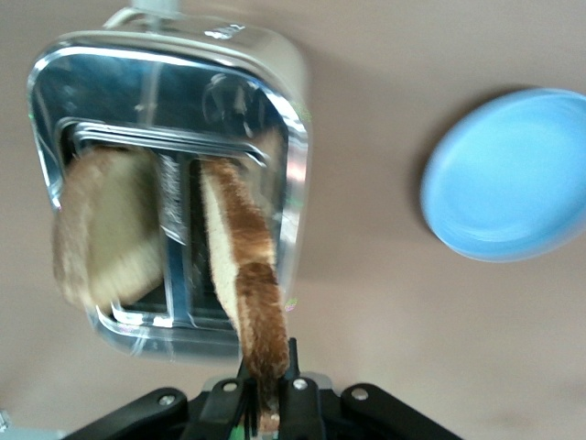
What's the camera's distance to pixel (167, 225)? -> Approx. 22.5 cm.
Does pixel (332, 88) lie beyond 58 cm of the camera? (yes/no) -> No.
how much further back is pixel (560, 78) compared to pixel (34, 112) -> Approx. 15.6 cm.
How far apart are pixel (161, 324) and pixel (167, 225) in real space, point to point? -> Approx. 9.5 cm.
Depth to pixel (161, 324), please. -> Approx. 27.5 cm.
